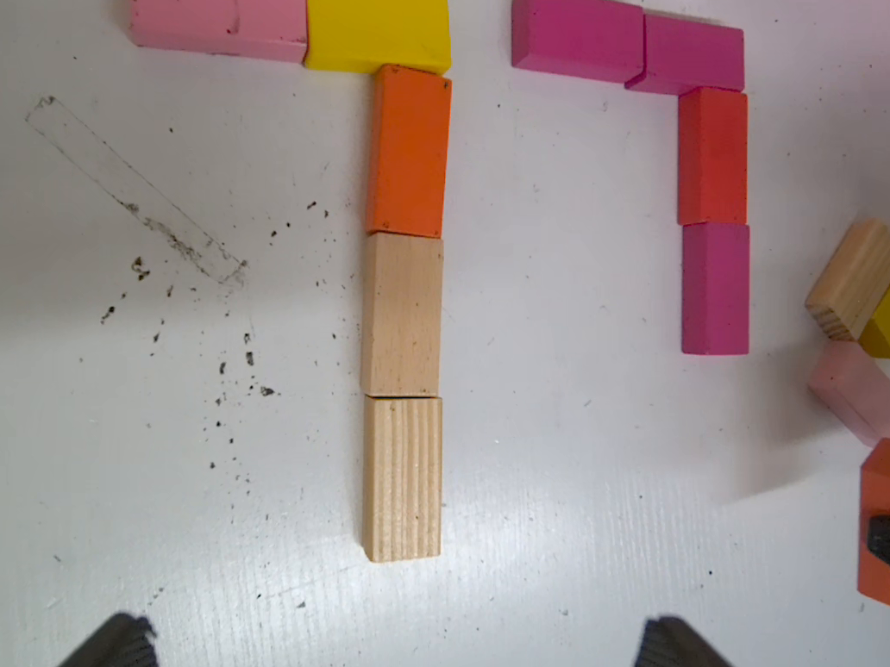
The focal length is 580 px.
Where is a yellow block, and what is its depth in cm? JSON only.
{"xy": [377, 23], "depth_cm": 22.1}
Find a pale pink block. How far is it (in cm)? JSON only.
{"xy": [209, 2], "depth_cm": 20.1}
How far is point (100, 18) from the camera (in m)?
0.203
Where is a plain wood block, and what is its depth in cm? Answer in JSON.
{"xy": [399, 260], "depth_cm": 22.5}
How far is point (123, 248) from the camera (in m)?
0.206
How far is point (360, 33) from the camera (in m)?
0.219
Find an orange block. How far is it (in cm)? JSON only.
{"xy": [411, 95], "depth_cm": 22.5}
